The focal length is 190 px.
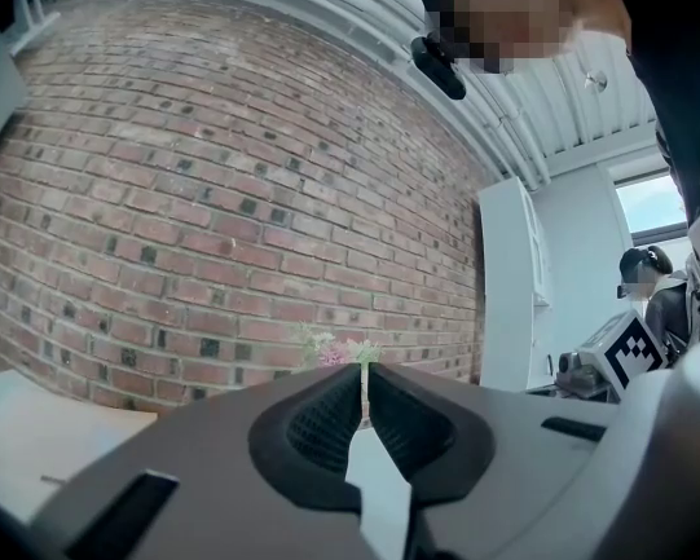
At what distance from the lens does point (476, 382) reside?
0.983 metres

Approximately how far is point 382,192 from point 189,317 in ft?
2.415

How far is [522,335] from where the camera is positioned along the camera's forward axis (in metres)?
0.730

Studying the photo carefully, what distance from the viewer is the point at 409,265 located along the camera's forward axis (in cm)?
75.1

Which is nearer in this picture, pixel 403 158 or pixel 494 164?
pixel 403 158

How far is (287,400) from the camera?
67 millimetres

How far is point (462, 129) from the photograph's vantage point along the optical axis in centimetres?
123.4

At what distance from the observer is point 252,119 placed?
1.569ft

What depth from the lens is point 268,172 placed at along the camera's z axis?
1.648 feet

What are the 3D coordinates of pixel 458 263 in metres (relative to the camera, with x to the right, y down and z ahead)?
(0.580, -0.086, 0.953)

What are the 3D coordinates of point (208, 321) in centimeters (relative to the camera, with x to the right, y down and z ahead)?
(-33.3, 10.0, 41.2)

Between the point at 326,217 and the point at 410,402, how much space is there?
57.7cm

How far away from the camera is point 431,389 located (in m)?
0.069

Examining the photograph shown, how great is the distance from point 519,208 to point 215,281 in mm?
1382

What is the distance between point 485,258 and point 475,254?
104mm

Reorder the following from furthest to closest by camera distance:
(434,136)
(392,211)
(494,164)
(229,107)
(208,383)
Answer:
(494,164)
(434,136)
(392,211)
(229,107)
(208,383)

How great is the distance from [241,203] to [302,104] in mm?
473

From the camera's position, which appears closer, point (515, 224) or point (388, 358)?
point (388, 358)

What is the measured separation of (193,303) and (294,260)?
27.3 centimetres

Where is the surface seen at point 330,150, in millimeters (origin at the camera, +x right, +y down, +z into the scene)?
(-74, -456, 611)

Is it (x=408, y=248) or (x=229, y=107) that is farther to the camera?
(x=408, y=248)

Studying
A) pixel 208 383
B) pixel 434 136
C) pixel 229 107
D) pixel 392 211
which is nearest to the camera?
pixel 208 383

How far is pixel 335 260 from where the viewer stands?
588 mm
